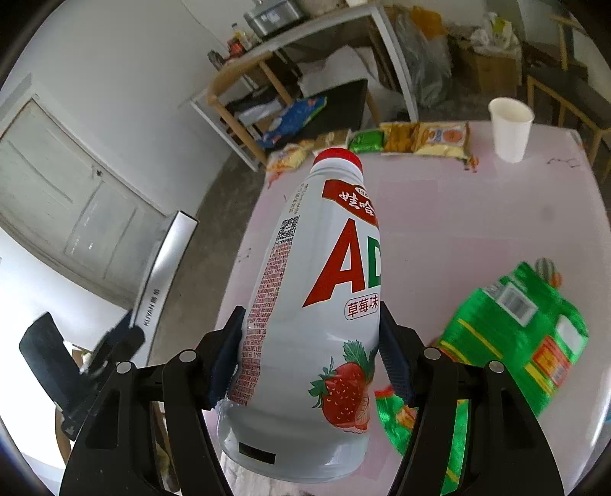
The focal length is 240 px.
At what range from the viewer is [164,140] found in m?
1.490

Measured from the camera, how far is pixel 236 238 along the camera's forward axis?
4.219ft

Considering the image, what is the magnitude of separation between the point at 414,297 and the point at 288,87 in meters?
1.450

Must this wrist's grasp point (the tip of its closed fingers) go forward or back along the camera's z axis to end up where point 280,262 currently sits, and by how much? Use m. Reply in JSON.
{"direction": "back", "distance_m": 0.032}

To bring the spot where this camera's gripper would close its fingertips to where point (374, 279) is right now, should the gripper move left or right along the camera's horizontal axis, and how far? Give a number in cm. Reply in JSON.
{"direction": "right", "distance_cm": 2.5}

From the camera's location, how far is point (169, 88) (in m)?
1.350

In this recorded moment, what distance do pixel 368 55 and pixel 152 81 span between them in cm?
167.6

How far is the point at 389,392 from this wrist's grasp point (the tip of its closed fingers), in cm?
11.8

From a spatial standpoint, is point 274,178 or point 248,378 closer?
point 248,378

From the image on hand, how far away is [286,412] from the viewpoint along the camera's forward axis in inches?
2.56

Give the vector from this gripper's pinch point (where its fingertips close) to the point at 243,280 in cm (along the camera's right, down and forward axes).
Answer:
(-10.7, 0.9, 22.3)

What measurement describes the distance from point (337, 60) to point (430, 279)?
1445mm

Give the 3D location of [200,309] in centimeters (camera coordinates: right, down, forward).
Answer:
(-64.1, 33.5, 121.8)

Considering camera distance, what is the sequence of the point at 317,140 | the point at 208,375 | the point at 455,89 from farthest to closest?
the point at 455,89 > the point at 317,140 > the point at 208,375

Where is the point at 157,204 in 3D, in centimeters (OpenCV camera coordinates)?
(-128.6, -38.9, 162.5)

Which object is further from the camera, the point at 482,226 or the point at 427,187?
the point at 427,187

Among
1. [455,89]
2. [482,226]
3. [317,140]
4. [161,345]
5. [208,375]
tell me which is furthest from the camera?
[161,345]

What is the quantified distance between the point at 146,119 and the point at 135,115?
0.117 meters

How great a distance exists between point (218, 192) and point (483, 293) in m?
1.869

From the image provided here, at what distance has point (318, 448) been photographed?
5.7cm

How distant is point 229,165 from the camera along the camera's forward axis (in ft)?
6.156

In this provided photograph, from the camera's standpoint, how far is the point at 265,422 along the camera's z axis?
6.4cm

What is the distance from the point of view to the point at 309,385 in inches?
2.74

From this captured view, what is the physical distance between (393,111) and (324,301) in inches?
51.35

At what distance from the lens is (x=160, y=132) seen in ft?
4.736

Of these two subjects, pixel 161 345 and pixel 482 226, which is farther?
pixel 161 345

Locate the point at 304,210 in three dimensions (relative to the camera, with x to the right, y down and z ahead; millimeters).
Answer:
(-3, -18, 105)
